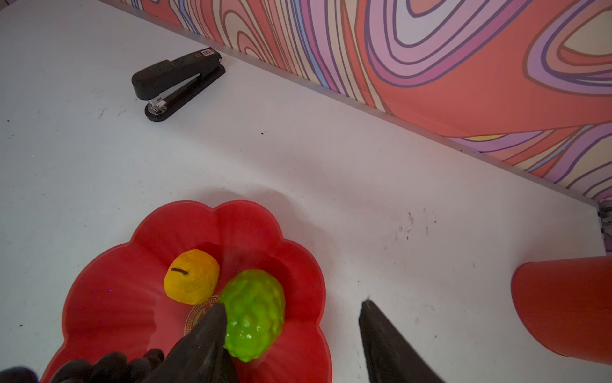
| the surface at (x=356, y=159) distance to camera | 14 in |
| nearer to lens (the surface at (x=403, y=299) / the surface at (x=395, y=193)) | the surface at (x=403, y=299) |
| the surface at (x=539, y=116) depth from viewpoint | 13 in |
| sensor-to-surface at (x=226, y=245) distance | 11 in |
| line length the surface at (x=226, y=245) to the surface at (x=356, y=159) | 9 in |
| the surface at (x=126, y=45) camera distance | 16 in |
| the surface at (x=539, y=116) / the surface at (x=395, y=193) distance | 10 in |
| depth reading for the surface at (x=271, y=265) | 10 in |
